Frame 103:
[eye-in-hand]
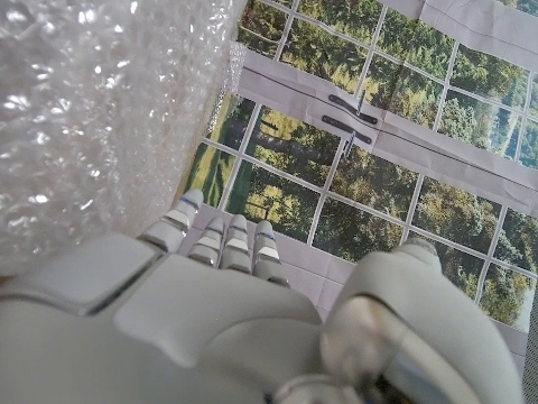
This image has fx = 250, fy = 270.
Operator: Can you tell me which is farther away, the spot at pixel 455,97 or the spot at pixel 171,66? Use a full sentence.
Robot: For the spot at pixel 455,97 versus the spot at pixel 171,66, the deeper object is the spot at pixel 455,97.
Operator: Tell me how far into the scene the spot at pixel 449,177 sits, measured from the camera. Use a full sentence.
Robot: As far as I can tell, the spot at pixel 449,177 is 558 millimeters from the camera.
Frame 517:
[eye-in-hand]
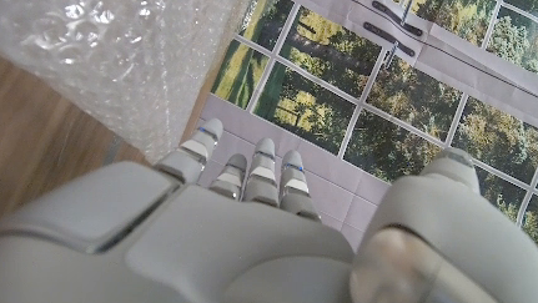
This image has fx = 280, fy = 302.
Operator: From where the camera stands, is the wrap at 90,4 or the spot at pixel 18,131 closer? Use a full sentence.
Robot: Of the wrap at 90,4 and the spot at pixel 18,131, the shallower in depth is the wrap at 90,4.
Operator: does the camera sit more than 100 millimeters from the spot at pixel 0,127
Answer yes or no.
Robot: Yes
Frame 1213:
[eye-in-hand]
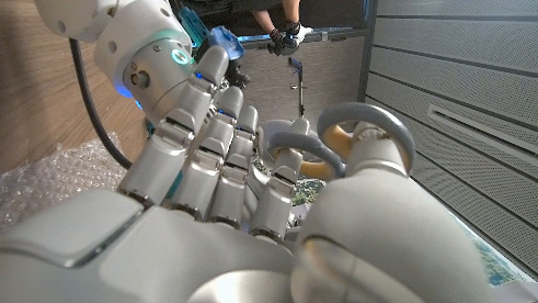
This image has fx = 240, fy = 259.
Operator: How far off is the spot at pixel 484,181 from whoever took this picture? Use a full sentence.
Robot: The range from the camera to the spot at pixel 484,181 is 1371 millimeters.
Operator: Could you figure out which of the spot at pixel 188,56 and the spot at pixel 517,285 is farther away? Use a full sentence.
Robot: Between the spot at pixel 188,56 and the spot at pixel 517,285, the object deeper in the scene is the spot at pixel 517,285.
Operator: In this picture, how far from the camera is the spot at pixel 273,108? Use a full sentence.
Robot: In this image, the depth of the spot at pixel 273,108 is roughly 2155 millimeters.
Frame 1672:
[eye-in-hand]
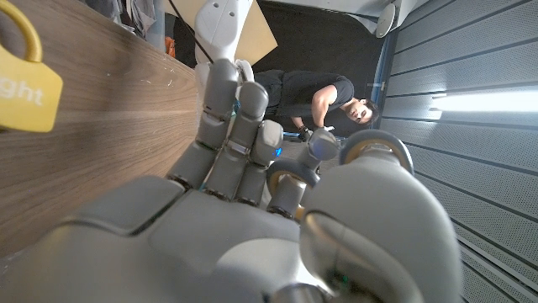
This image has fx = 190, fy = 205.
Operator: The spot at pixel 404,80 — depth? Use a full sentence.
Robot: From where the picture was taken, the spot at pixel 404,80 is about 1744 millimeters away.
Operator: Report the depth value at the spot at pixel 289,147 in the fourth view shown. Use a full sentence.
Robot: As far as I can tell, the spot at pixel 289,147 in the fourth view shown is 2061 millimeters from the camera.
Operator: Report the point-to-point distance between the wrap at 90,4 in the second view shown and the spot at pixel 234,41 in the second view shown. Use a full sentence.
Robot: Measured in 3D, the distance from the wrap at 90,4 in the second view shown to the spot at pixel 234,41 in the second view shown is 449 millimeters.
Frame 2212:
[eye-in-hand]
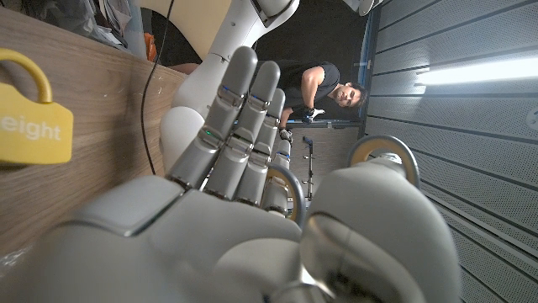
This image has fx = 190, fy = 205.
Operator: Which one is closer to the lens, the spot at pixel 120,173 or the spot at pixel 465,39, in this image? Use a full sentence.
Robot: Weighing the spot at pixel 120,173 against the spot at pixel 465,39 for camera distance, the nearer is the spot at pixel 120,173.
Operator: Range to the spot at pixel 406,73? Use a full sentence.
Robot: In camera coordinates, the spot at pixel 406,73 has a depth of 1583 millimeters.
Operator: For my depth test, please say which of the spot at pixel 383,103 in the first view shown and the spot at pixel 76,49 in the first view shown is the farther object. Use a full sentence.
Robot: Comparing the spot at pixel 383,103 in the first view shown with the spot at pixel 76,49 in the first view shown, the object at greater depth is the spot at pixel 383,103 in the first view shown.
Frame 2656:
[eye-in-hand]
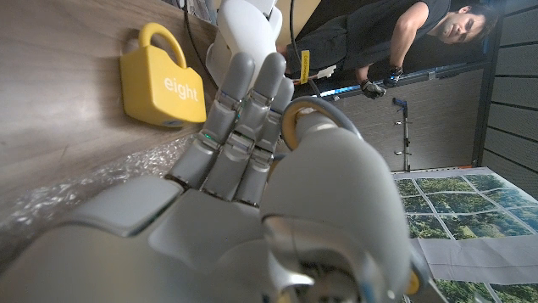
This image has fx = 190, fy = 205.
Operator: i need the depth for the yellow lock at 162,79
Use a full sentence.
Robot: In camera coordinates, the yellow lock at 162,79 has a depth of 151 millimeters.
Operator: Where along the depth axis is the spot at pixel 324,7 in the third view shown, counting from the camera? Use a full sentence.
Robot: The depth of the spot at pixel 324,7 in the third view shown is 1934 millimeters.
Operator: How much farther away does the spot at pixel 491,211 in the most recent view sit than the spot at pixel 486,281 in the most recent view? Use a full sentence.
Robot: The offset in depth of the spot at pixel 491,211 in the most recent view relative to the spot at pixel 486,281 in the most recent view is 174 millimeters.
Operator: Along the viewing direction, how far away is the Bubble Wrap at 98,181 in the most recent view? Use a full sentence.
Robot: The Bubble Wrap at 98,181 in the most recent view is at a depth of 125 millimeters.
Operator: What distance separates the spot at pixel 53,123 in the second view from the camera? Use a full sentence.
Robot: From where the picture was taken, the spot at pixel 53,123 in the second view is about 190 millimeters away.
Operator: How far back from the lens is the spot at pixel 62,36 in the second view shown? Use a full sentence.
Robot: Relative to the camera, the spot at pixel 62,36 in the second view shown sits at a depth of 118 millimeters.
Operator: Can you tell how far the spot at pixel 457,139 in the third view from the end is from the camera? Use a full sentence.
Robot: Seen from the camera, the spot at pixel 457,139 in the third view from the end lies at a depth of 1263 millimeters.
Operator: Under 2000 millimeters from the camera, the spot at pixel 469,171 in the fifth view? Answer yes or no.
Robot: Yes
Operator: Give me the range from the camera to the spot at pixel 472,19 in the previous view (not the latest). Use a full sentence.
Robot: As far as I can tell, the spot at pixel 472,19 in the previous view (not the latest) is 1122 millimeters from the camera.
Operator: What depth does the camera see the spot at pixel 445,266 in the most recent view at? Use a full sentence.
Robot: The distance between the lens and the spot at pixel 445,266 in the most recent view is 553 millimeters.
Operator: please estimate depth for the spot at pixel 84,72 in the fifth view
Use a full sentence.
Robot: The spot at pixel 84,72 in the fifth view has a depth from the camera of 224 millimeters.
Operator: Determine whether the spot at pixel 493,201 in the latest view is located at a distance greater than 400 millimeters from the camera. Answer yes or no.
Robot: Yes
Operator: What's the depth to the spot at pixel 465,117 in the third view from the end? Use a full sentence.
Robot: Along the camera's viewing axis, the spot at pixel 465,117 in the third view from the end is 1218 millimeters out.
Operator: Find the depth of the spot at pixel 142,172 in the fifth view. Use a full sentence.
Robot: The spot at pixel 142,172 in the fifth view has a depth from the camera of 339 millimeters.
